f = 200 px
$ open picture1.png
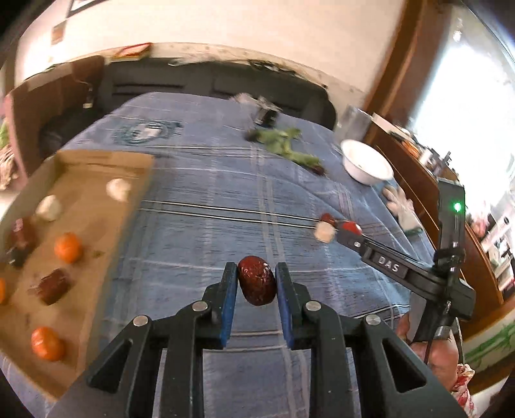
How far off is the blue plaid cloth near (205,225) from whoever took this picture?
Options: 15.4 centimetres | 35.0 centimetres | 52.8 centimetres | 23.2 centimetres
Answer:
23.2 centimetres
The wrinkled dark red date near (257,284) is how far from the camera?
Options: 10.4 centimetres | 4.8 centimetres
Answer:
10.4 centimetres
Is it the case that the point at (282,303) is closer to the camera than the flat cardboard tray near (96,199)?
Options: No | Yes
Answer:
Yes
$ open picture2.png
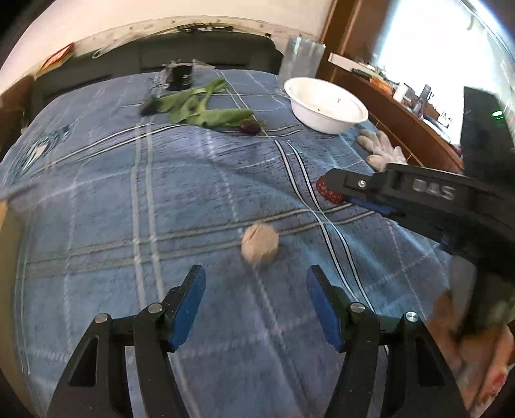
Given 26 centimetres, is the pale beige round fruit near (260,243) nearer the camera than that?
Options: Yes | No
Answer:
Yes
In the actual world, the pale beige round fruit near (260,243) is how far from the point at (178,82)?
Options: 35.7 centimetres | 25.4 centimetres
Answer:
35.7 centimetres
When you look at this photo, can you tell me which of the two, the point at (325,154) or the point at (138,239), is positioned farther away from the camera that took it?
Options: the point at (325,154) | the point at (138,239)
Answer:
the point at (325,154)
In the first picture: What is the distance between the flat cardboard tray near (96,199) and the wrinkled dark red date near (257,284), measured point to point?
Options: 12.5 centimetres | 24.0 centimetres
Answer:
24.0 centimetres
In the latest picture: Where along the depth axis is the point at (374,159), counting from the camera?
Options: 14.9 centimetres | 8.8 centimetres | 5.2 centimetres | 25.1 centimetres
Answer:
25.1 centimetres
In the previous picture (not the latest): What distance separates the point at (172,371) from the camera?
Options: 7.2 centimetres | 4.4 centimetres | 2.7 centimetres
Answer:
4.4 centimetres
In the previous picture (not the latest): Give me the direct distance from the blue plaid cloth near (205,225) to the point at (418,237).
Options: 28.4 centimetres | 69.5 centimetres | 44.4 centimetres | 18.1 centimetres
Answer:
44.4 centimetres
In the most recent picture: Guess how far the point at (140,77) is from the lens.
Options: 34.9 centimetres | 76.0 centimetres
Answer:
34.9 centimetres
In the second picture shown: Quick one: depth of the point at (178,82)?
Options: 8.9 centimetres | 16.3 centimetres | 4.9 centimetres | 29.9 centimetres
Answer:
29.9 centimetres
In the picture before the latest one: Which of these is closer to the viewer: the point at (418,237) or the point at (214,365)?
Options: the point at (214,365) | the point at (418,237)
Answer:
the point at (214,365)
